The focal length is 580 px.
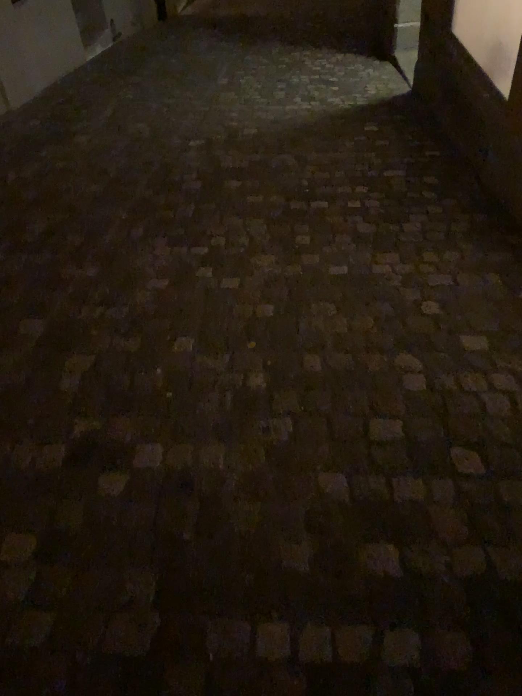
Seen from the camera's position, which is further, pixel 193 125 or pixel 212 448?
pixel 193 125

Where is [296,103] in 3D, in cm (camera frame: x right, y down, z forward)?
(29, -186, 454)

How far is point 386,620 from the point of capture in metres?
1.20

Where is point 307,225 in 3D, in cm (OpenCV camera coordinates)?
(23, -55, 275)

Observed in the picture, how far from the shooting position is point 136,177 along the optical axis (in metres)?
3.38

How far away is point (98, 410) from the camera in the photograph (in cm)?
180

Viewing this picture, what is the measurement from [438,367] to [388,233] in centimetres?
96

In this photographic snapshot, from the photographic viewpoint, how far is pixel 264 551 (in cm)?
136

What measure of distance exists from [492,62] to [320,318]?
1.79m

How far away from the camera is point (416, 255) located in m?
2.45

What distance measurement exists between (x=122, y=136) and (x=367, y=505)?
3.37 metres

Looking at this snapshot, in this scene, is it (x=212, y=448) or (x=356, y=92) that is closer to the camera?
(x=212, y=448)

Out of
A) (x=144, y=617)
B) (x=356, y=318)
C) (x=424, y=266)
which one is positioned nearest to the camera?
(x=144, y=617)

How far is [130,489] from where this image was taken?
153 cm

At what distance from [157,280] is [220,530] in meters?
1.28

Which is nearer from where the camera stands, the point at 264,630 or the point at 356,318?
the point at 264,630

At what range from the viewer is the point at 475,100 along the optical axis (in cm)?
306

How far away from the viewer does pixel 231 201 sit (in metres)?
3.04

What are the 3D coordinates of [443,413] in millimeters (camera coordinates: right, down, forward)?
(536, 212, 1692)

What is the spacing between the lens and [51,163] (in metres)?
3.58

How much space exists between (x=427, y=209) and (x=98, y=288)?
160 cm

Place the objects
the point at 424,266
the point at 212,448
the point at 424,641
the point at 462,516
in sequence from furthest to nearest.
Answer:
the point at 424,266
the point at 212,448
the point at 462,516
the point at 424,641

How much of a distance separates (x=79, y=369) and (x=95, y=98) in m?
3.76
